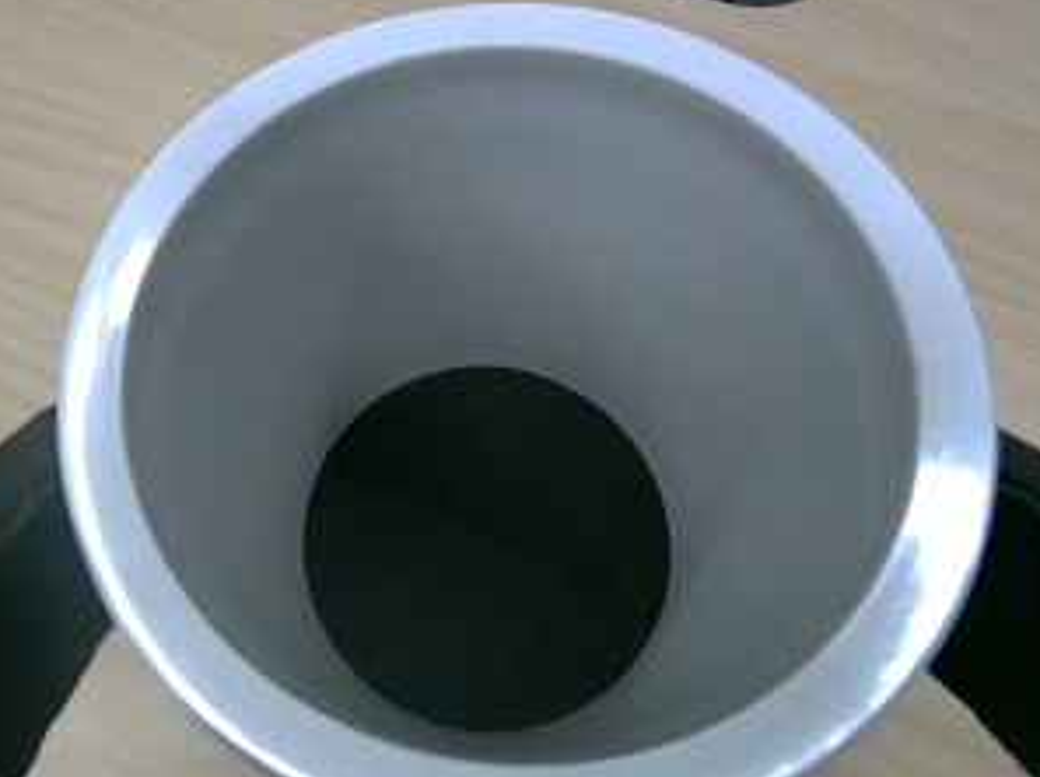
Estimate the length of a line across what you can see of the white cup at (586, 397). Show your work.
Actual size ≈ 7.9 cm
Opposite edges: (61, 397), (989, 397)
Size in the image = 989 - 61 = 928 px
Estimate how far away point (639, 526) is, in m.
0.122
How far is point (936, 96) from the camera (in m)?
0.206
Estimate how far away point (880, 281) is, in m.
0.068
